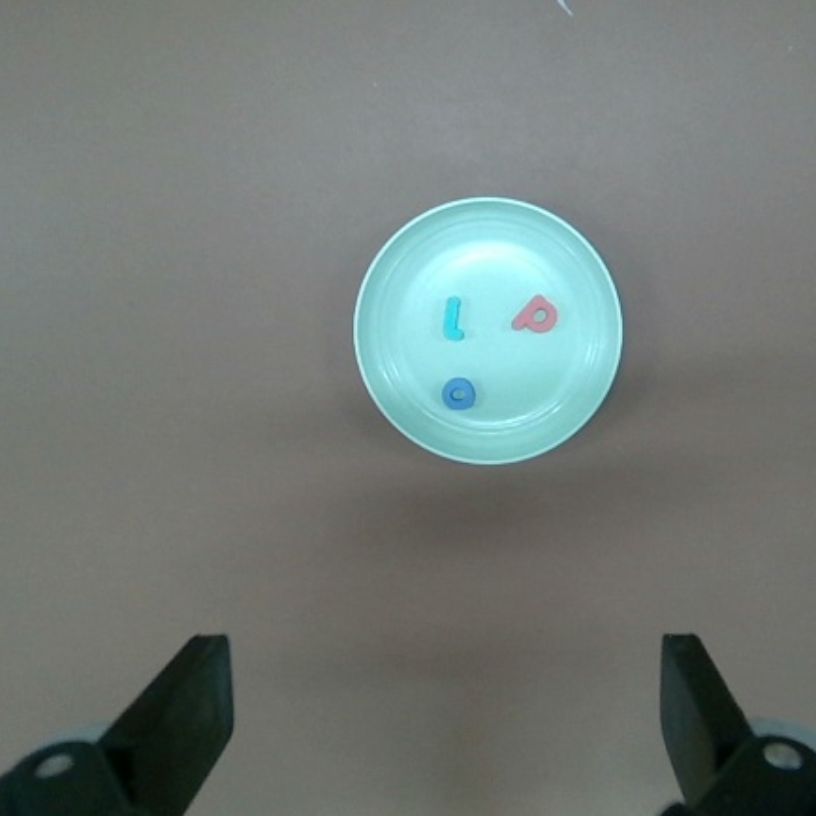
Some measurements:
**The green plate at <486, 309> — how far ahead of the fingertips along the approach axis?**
39.8 cm.

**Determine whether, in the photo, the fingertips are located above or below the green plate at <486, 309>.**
Below.

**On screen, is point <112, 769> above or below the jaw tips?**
Below.

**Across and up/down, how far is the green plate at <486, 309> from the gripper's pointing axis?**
Right: 0.3 cm, up: 7.7 cm.

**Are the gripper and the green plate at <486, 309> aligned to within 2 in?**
Nope.

